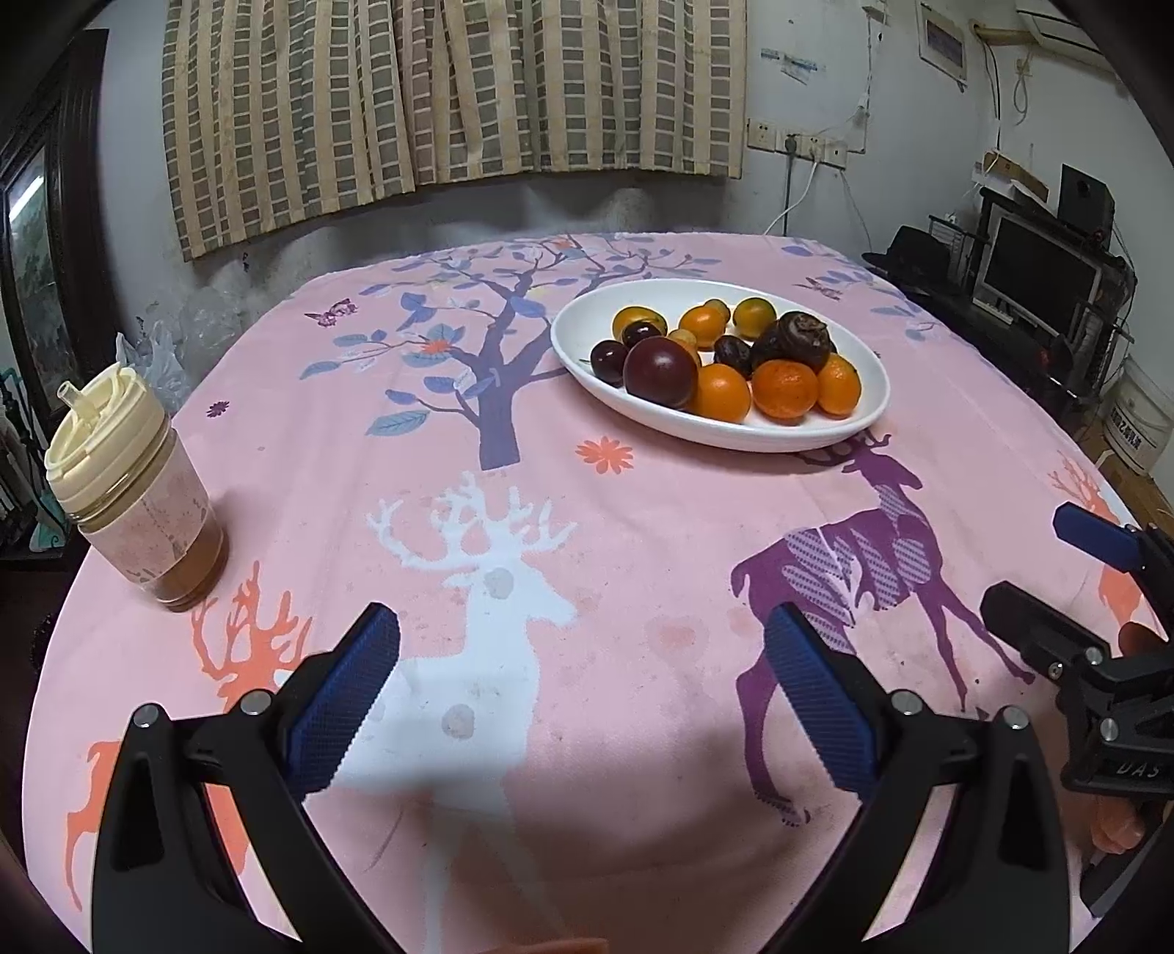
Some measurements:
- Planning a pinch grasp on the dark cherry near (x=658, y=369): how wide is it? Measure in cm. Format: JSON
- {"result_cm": 3.8}
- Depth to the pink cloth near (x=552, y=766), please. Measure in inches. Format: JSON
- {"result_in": 5.3}
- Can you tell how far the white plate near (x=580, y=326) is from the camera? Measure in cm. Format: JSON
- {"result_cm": 33.3}
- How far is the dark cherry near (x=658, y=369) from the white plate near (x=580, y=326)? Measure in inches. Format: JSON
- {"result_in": 5.2}
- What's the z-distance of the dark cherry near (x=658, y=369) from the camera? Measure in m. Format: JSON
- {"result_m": 0.223}
